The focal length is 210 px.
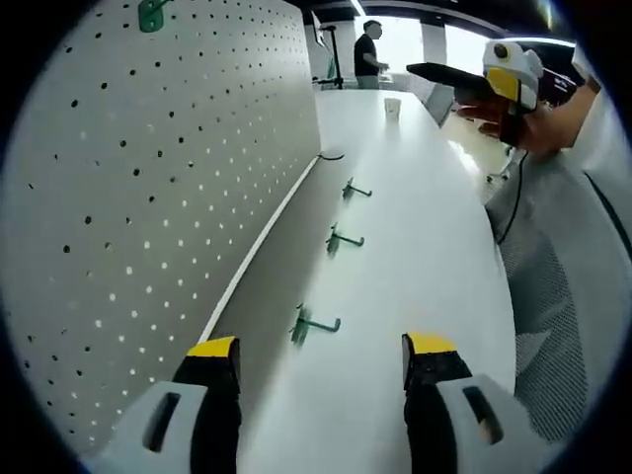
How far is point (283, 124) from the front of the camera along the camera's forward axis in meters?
0.294

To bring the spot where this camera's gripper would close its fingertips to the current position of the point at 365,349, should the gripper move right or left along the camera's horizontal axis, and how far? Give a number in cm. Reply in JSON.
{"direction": "right", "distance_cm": 4.7}

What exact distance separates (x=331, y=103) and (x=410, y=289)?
1.146 m

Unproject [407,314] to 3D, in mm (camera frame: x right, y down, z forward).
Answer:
(92, 76, 195)

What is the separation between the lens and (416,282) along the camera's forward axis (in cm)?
21.8

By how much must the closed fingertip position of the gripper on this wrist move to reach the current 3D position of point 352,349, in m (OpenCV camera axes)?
(0.034, 0.053, 0.056)

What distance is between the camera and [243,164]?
226mm

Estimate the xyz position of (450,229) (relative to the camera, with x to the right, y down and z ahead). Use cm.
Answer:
(19.4, -1.7, 26.5)

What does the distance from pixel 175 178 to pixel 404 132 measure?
0.635 meters

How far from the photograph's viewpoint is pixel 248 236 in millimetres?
263

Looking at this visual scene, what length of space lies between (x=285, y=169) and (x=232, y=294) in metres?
0.213

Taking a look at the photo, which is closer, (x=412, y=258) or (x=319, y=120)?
(x=412, y=258)

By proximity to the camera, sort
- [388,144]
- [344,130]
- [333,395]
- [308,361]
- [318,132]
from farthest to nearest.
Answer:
[344,130] → [388,144] → [318,132] → [308,361] → [333,395]

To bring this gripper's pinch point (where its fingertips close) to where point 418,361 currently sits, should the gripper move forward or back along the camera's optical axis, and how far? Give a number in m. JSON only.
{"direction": "back", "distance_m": 0.049}

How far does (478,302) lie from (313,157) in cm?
41.5

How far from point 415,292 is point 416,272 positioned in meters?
0.029

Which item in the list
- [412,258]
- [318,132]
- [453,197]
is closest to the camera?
[412,258]

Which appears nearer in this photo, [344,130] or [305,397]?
[305,397]

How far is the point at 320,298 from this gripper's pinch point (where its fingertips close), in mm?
99

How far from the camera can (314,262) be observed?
0.258 meters

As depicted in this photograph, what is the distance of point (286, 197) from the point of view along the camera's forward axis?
34.8 centimetres

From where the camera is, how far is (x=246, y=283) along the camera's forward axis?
246 millimetres

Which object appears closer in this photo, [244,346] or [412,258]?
[244,346]

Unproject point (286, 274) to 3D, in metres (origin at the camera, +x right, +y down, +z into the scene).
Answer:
(-0.039, 0.040, 0.250)

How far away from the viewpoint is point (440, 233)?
262mm

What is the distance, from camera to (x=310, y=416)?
0.138 m

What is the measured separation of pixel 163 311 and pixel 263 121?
9.94 inches
